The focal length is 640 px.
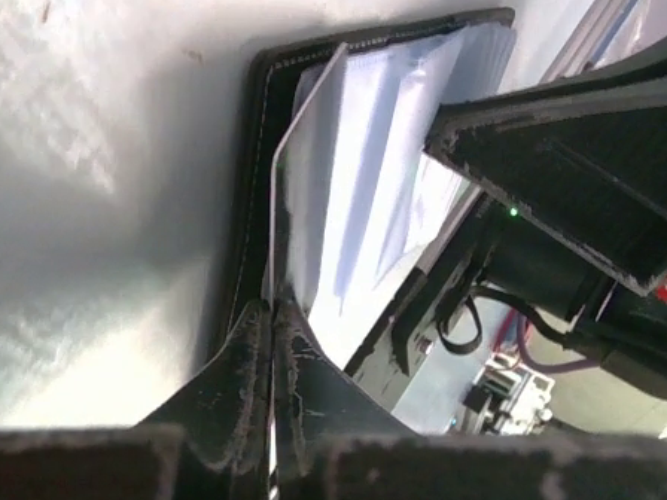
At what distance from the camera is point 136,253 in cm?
12.9

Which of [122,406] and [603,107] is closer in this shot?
[122,406]

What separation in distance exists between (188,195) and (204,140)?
1.3 centimetres

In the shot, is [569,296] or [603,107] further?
[569,296]

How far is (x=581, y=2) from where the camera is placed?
0.359 m

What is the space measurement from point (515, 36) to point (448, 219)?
0.330 feet

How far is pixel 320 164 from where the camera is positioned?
0.167 metres

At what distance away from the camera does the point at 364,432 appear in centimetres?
7.8

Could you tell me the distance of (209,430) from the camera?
0.076 m

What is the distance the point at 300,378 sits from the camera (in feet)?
0.314

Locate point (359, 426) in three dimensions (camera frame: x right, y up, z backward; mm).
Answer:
(3, -22, -80)

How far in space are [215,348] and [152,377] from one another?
25 mm

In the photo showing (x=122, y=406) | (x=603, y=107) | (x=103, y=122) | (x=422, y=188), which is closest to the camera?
(x=103, y=122)

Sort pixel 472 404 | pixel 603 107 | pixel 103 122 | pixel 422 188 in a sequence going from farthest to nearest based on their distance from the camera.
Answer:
pixel 472 404
pixel 422 188
pixel 603 107
pixel 103 122

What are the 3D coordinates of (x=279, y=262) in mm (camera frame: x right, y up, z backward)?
(-14, -3, -166)

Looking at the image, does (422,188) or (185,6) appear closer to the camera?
(185,6)

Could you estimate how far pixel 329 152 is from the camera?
16.9cm

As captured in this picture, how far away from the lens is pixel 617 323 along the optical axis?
333 millimetres

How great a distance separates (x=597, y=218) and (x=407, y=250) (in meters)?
0.091

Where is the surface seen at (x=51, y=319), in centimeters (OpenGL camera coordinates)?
(-5.3, -1.3, -11.7)

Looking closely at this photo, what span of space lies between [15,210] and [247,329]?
46 millimetres

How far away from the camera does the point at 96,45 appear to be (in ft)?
0.317

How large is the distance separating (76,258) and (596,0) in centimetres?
37.9
